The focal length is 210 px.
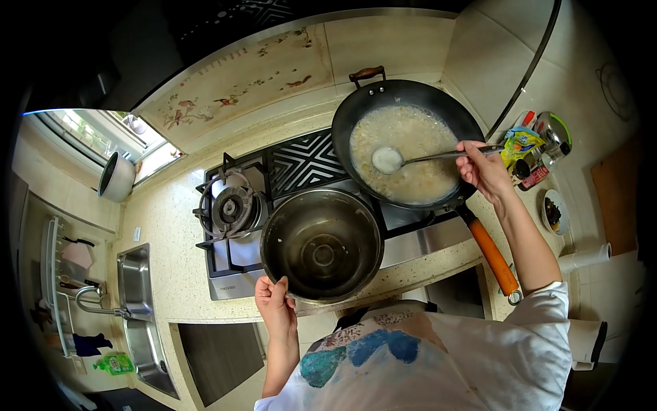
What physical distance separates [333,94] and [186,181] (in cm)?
63.0

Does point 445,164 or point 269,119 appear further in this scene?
point 269,119

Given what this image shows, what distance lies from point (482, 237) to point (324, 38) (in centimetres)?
56.5

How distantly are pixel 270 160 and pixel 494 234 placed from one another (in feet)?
2.289

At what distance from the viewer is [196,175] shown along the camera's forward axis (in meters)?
0.667

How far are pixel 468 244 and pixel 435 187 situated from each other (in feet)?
0.673

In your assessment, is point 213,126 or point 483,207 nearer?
point 483,207

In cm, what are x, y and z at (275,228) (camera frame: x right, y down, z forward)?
(-11.9, 3.4, 43.4)

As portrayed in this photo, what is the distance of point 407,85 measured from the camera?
0.433 m

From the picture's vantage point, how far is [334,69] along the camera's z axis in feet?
1.653

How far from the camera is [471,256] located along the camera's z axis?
45.7cm

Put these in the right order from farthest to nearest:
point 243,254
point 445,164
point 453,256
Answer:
point 243,254, point 453,256, point 445,164

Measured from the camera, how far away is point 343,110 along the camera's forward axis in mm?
424

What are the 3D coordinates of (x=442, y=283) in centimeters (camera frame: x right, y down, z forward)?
(64.1, 40.7, 104.6)

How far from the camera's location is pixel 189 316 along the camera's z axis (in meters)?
0.506

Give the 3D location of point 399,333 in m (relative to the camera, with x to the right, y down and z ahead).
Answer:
(0.100, 0.177, 0.259)

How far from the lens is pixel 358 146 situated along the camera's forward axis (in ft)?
1.503

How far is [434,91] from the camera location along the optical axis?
0.410 m

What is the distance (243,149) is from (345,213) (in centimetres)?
43.5

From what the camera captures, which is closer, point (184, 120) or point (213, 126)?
point (184, 120)

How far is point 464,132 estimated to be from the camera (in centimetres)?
37.7

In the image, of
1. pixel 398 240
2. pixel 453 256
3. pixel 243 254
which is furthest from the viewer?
pixel 398 240

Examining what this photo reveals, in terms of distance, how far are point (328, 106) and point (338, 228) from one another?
15.89 inches
